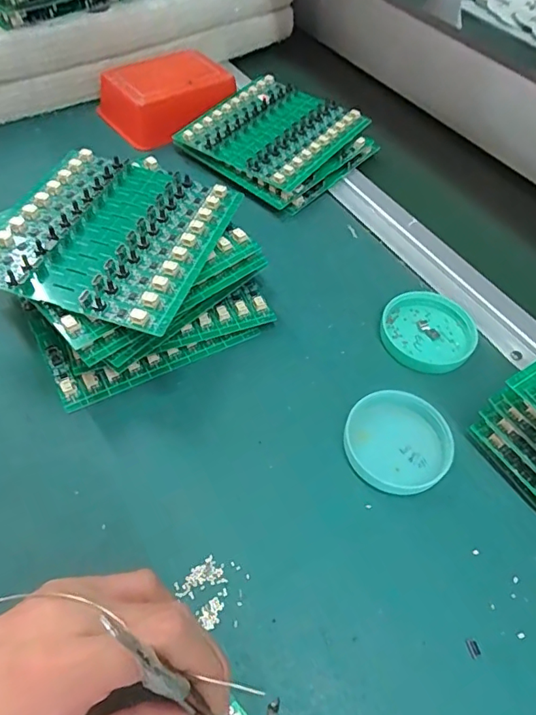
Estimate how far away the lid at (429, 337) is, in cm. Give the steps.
Edges: (379, 333), (478, 333)
True span: about 7.3 cm
Apparent span = 478 - 379 = 99 px
Focal length: about 500 px
Distance from the camera = focal length * true span / apparent span = 500 * 7.3 / 99 = 36.9 cm
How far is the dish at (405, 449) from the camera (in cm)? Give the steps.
Edges: (343, 442), (454, 443)
True span: about 6.9 cm
Apparent span = sqrt((454 - 343)^2 + (443 - 442)^2) = 111 px
Distance from the camera = focal length * true span / apparent span = 500 * 6.9 / 111 = 31.1 cm
